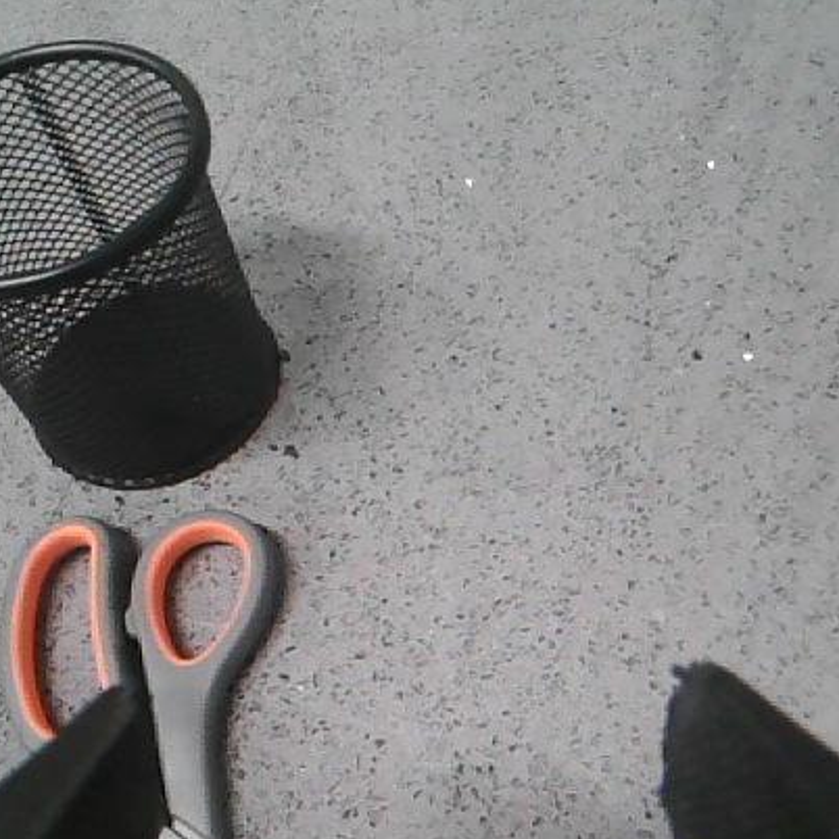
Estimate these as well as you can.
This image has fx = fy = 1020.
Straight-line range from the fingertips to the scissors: 18.3 cm.
